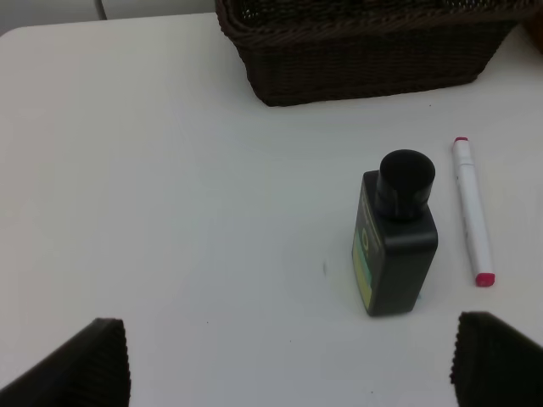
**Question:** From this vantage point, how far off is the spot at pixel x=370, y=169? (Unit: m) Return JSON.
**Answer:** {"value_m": 0.498}

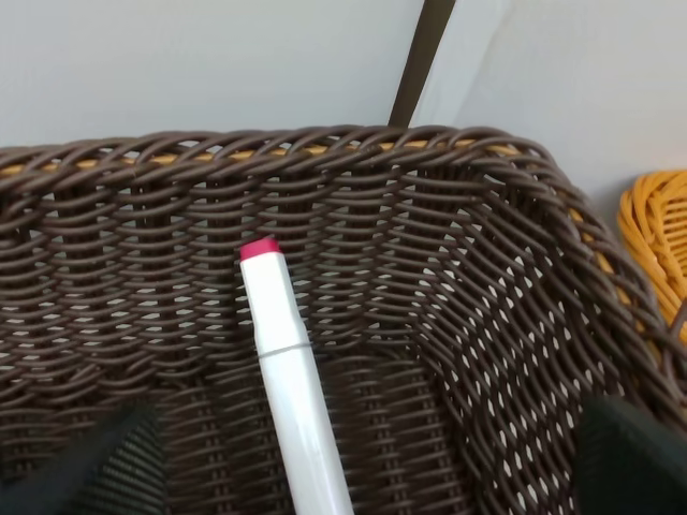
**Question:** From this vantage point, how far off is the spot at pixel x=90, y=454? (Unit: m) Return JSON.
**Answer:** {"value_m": 0.099}

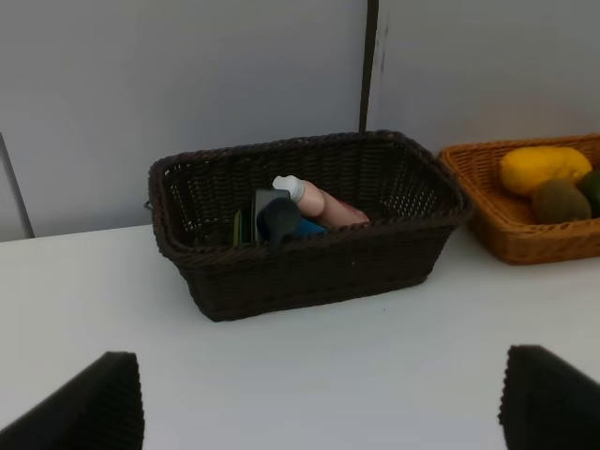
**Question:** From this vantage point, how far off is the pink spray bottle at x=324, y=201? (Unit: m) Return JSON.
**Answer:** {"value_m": 0.604}

